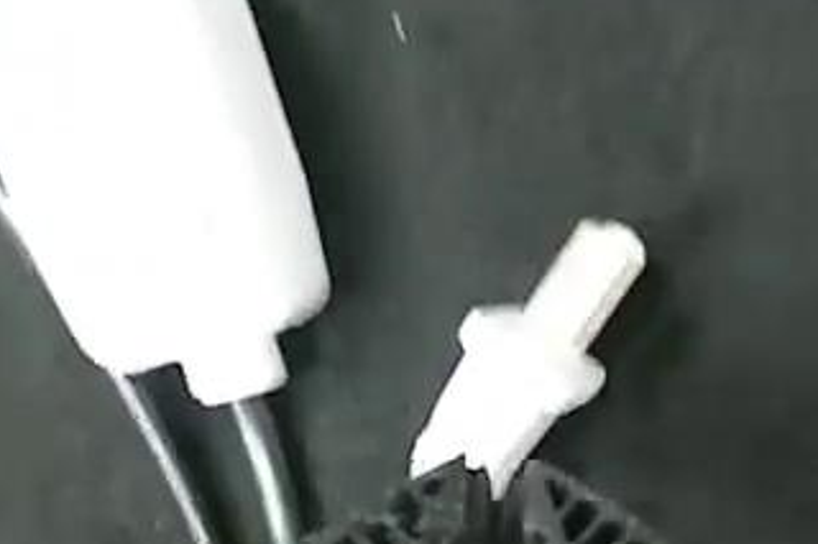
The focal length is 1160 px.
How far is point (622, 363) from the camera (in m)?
0.15
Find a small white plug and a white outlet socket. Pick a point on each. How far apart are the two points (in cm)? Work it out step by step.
Small white plug: pixel (530, 356), depth ≈ 13.2 cm
White outlet socket: pixel (152, 146), depth ≈ 13.6 cm
Difference in the image plane ≈ 5.1 cm
Depth difference = 13.6 − 13.2 = 0.4 cm
Straight-line distance = √(difference in the image plane² + depth difference²) = √(5.1² + 0.4²) = 5.1 cm
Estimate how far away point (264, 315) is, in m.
0.14
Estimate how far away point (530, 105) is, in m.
0.15
